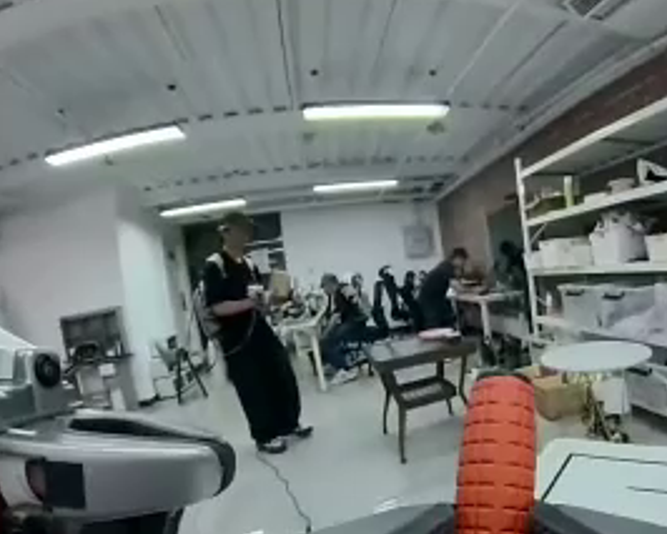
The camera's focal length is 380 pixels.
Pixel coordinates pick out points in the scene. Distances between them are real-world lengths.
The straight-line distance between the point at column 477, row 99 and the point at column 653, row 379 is 3.41 metres.
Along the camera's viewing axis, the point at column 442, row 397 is 2.28 metres out.
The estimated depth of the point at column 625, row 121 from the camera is 1.70 metres.
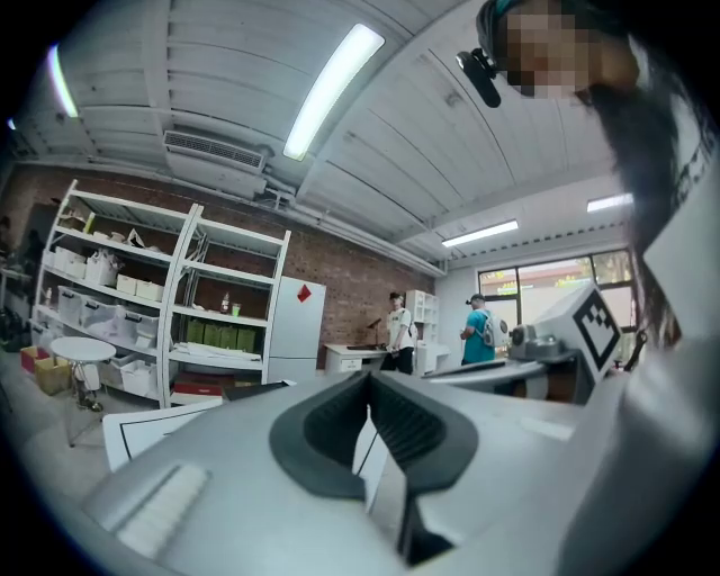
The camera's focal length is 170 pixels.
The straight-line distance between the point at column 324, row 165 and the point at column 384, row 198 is 0.92 metres.
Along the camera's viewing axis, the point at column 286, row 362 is 1.63 metres out.
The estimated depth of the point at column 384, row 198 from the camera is 2.25 metres.
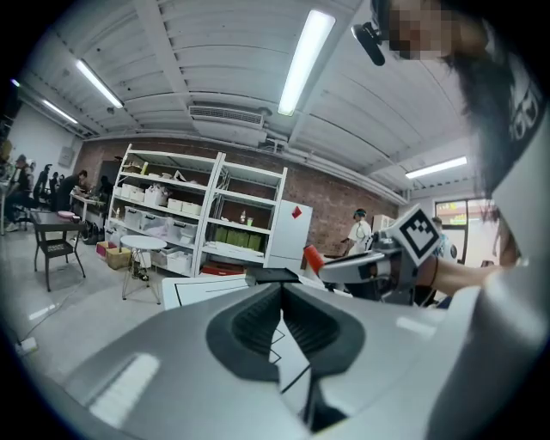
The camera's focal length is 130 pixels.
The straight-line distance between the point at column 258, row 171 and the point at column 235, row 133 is 0.98 metres.
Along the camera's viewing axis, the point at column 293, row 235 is 1.97 metres out.
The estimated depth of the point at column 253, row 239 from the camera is 2.04 metres.
